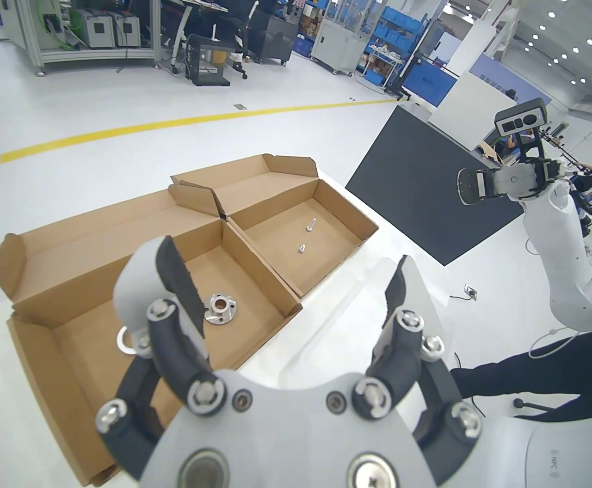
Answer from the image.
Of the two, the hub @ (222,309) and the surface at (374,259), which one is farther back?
the surface at (374,259)
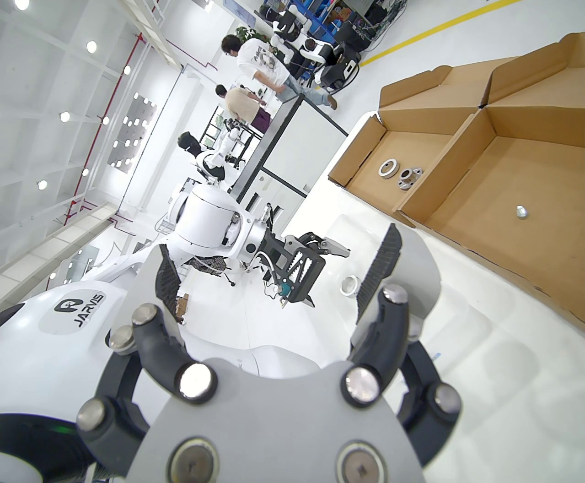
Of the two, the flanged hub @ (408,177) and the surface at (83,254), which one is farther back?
the surface at (83,254)
